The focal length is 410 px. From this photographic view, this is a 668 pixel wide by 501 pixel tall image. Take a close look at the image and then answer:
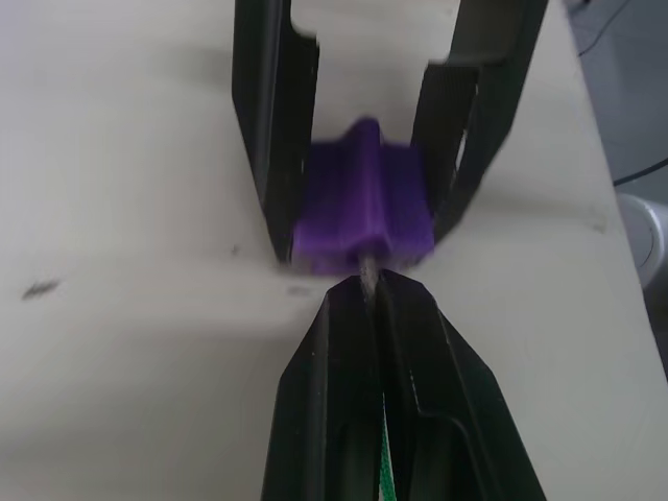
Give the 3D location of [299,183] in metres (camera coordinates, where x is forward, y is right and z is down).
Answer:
(0.084, -0.007, -0.013)

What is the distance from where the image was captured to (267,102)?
0.075 m

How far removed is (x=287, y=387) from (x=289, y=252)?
38mm

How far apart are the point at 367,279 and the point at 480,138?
0.039 meters

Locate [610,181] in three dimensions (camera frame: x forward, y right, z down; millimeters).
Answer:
(136, 93, -22)

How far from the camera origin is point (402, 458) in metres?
0.061

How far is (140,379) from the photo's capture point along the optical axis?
3.55 inches

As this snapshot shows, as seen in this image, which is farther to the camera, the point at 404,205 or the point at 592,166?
the point at 592,166

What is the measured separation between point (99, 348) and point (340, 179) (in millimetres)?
67

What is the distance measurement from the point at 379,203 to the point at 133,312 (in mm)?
62

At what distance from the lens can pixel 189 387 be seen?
0.297 ft

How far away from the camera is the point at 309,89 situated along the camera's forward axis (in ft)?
0.248

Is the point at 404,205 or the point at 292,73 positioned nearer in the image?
the point at 292,73

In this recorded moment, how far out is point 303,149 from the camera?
0.265 feet

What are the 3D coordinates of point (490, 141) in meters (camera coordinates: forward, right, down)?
(0.086, 0.033, -0.022)

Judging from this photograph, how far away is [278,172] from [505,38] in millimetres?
51

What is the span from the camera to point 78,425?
0.085 metres

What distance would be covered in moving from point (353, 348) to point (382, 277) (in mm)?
28

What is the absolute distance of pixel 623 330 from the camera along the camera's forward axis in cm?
11.4

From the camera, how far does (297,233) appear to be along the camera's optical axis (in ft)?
0.298

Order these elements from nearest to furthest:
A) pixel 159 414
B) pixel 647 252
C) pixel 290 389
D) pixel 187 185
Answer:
pixel 290 389 < pixel 159 414 < pixel 187 185 < pixel 647 252

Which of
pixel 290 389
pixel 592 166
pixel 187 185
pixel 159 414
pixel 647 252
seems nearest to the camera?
pixel 290 389
